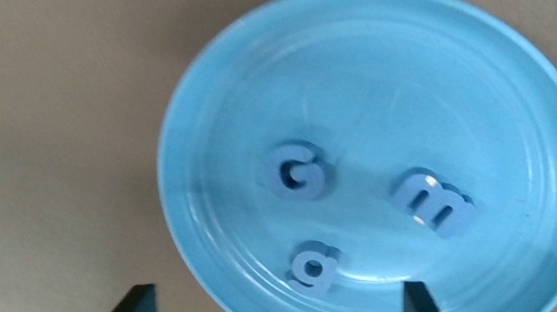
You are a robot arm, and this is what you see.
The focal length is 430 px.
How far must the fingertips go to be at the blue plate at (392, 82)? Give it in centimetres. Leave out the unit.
10.1
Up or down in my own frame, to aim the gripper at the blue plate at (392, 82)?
up
